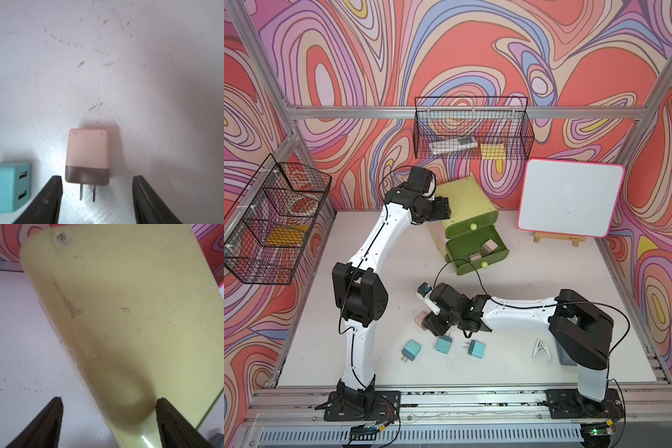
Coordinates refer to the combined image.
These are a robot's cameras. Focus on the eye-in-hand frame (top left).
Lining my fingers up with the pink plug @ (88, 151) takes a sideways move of 1.2 cm left.
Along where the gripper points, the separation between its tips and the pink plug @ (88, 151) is 2.4 cm.
